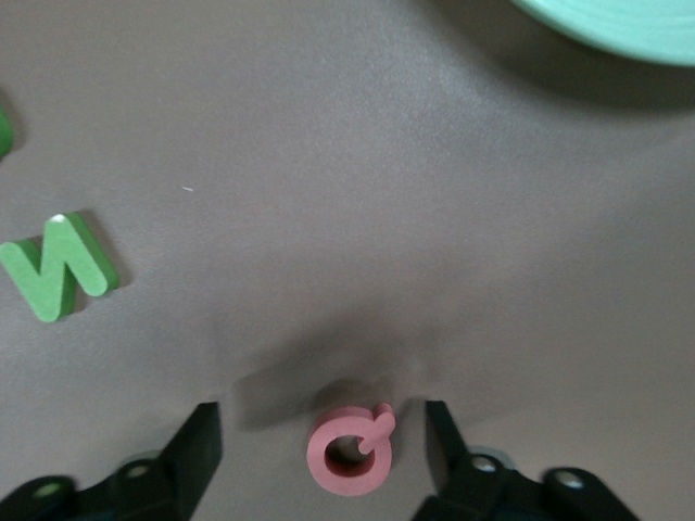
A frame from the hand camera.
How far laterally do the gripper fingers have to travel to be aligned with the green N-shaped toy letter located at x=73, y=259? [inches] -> 3.4 inches left.
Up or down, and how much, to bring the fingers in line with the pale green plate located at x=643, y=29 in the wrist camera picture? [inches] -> 5.1 inches up.
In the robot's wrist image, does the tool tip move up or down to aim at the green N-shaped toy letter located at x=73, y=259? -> Up.
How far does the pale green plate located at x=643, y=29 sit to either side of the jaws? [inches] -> 3.7 inches right.
